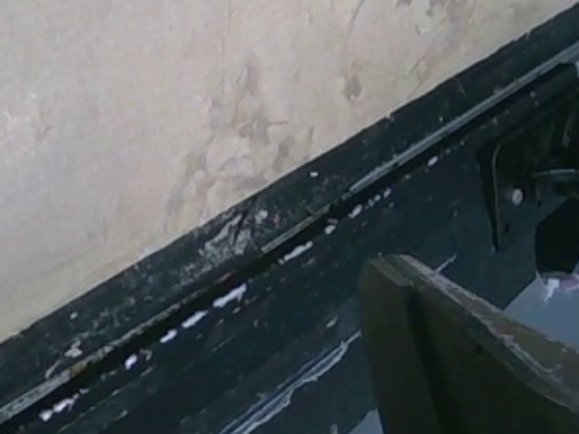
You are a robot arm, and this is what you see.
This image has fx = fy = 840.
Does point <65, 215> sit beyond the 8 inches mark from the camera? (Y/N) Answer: Y
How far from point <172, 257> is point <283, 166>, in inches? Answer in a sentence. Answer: Taking depth into account, point <283, 166> and point <172, 257> are 2.9 inches apart.
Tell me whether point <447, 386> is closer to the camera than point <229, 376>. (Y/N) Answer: Y
